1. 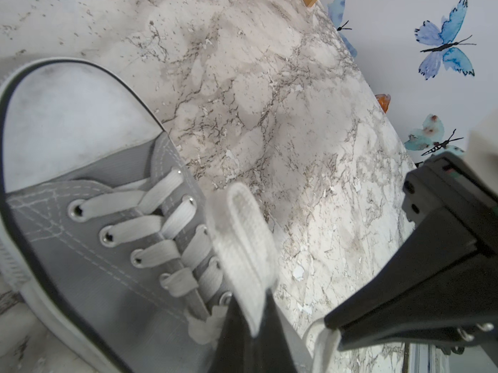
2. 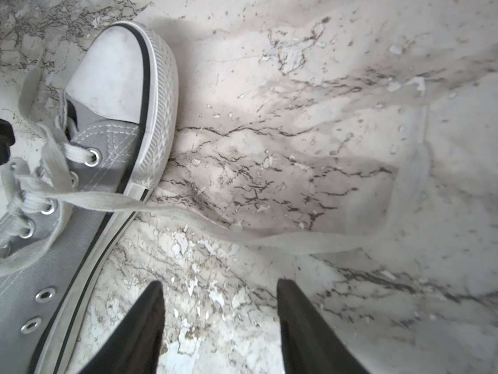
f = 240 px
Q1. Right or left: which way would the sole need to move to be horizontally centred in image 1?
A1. right

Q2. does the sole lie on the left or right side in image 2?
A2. left

